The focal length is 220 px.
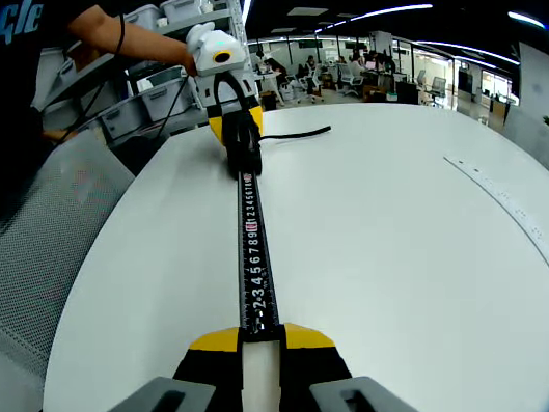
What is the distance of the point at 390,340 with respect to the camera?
0.351 feet

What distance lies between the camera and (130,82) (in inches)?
78.63

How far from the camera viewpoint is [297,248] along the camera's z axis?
0.185 meters

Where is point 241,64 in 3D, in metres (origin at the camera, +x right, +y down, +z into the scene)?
(-0.046, -0.209, 0.274)

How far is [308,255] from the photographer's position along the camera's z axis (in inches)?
6.94

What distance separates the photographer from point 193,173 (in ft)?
1.126

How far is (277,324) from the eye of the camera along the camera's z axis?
4.80 inches

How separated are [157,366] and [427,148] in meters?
0.480

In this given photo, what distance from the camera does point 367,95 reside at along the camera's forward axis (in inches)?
155.34

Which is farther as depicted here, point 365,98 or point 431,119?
point 365,98

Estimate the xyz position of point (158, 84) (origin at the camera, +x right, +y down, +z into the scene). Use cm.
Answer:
(-75.1, -82.7, 115.1)

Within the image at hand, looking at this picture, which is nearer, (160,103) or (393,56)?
(160,103)

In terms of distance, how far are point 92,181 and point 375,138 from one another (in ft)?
1.750

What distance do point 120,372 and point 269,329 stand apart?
123 mm

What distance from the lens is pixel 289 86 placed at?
4262 mm

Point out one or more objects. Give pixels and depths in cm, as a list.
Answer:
- blade (252, 258): 16.7 cm

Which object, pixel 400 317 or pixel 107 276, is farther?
pixel 107 276

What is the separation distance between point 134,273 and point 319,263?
7.00 inches
